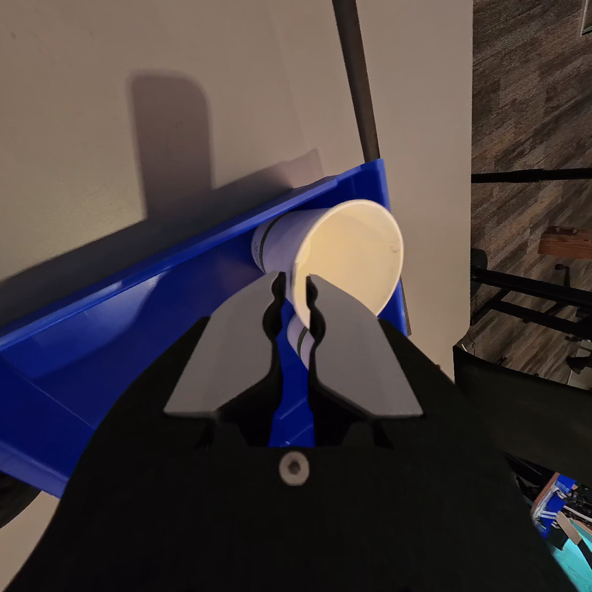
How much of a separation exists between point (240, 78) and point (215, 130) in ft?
0.139

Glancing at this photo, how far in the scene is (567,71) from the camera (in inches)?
62.16

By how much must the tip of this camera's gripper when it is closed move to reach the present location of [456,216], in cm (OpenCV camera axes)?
(23.9, -10.8, 22.7)

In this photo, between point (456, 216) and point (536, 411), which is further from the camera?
point (536, 411)

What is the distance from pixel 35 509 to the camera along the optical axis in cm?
22.2

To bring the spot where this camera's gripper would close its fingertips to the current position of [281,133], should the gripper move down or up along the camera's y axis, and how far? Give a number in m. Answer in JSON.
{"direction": "up", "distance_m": 0.132}

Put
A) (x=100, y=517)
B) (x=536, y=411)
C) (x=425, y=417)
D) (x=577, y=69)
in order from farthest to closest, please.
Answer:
(x=577, y=69) → (x=536, y=411) → (x=425, y=417) → (x=100, y=517)

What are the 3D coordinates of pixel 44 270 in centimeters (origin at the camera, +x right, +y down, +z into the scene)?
(-17.5, -1.8, 17.3)

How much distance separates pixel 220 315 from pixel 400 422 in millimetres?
68

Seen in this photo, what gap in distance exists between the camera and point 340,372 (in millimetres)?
73

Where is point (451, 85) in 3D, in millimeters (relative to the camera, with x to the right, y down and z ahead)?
(178, -241, 284)

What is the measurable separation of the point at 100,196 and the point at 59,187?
0.021 meters

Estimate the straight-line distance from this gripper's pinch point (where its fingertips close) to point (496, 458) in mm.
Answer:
109

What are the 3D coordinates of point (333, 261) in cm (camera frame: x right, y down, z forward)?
(3.0, -2.7, 19.6)

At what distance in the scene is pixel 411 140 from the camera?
28.5 centimetres

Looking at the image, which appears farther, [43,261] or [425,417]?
[43,261]

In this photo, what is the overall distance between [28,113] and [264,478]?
0.754 feet

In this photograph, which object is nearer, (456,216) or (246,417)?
(246,417)

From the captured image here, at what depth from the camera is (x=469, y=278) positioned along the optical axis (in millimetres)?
447

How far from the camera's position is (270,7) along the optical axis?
0.600 ft

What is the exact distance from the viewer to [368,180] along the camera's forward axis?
16.2cm

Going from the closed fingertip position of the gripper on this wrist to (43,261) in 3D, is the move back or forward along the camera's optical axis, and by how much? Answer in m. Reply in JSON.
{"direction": "forward", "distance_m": 0.028}

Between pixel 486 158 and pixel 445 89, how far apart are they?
5.362 ft

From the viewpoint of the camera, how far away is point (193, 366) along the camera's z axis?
7.4 cm

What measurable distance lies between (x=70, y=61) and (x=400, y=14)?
0.899 feet

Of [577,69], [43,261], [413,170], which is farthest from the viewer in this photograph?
[577,69]

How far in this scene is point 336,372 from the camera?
7.3cm
